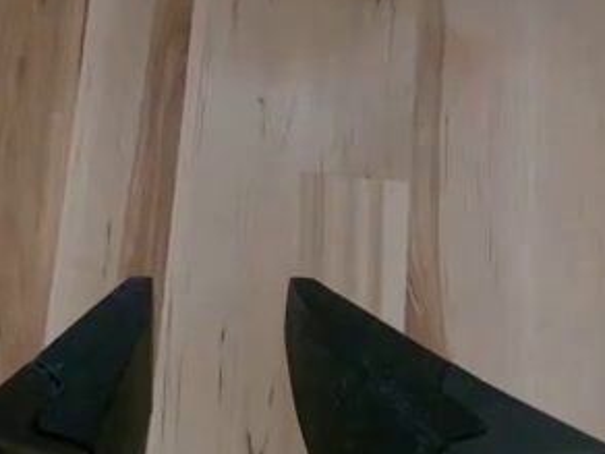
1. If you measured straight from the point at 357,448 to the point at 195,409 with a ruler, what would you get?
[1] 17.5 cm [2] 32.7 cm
[1]
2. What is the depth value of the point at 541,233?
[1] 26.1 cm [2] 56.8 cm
[1]
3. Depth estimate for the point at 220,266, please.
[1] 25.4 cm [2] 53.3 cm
[1]
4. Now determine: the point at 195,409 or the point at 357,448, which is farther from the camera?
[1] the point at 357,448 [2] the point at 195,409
[2]
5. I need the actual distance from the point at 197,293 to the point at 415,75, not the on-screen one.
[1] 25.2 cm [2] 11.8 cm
[2]
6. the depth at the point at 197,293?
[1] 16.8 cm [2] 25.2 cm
[2]
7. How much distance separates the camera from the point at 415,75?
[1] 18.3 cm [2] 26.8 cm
[2]
